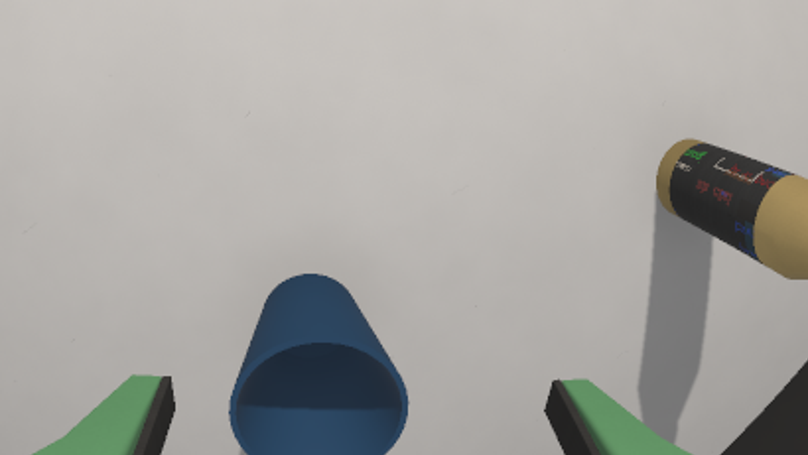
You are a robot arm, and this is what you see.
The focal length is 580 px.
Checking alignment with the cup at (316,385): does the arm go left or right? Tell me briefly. With respect to the fingers, the cup at (316,385) is located on the left.
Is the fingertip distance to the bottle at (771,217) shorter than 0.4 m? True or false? True.
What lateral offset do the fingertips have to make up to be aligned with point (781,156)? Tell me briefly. The off-center distance of point (781,156) from the gripper centerline is 0.315 m right.
